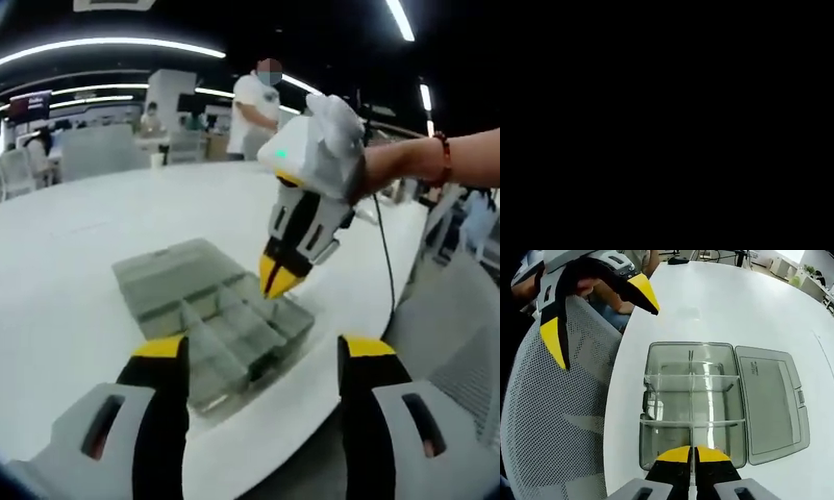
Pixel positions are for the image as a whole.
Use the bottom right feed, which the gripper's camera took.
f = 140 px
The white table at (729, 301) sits 29.7 centimetres from the camera.
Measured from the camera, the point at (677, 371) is 21.5 centimetres away.
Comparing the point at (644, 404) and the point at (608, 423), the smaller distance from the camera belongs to the point at (644, 404).
